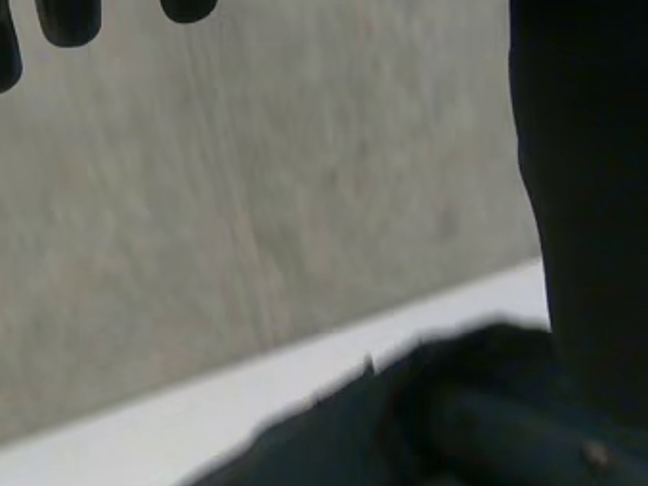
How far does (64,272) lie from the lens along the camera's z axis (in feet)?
2.11

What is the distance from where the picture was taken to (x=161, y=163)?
0.67m

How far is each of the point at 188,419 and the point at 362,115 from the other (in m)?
0.33

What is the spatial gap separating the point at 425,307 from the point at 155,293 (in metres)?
0.28

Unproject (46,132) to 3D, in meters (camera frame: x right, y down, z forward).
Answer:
(-0.235, -0.094, 0.620)

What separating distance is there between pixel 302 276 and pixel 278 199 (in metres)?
0.08

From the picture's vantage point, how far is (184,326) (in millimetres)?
698

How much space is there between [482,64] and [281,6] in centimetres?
21.8

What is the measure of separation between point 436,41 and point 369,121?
0.331 ft

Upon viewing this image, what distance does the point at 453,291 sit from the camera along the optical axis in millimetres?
805

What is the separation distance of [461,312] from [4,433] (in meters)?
0.45

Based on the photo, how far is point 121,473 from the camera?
58.2cm

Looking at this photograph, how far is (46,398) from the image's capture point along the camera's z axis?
65.3 cm

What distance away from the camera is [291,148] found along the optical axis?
71.5cm

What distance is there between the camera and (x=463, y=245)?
813 mm

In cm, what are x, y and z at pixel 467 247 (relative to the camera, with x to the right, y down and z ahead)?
(14.6, 0.7, 81.5)

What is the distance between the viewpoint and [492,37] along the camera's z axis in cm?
78.5

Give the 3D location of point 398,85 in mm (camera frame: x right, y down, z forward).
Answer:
(68, -149, 751)
